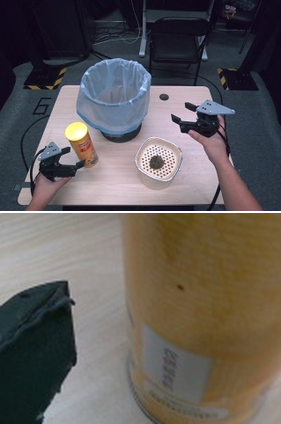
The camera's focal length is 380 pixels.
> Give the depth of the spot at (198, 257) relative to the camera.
88 mm.
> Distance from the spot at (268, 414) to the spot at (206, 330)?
90 mm.
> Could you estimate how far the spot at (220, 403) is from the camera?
142 mm.
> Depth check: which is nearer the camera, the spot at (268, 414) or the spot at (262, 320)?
The spot at (262, 320).
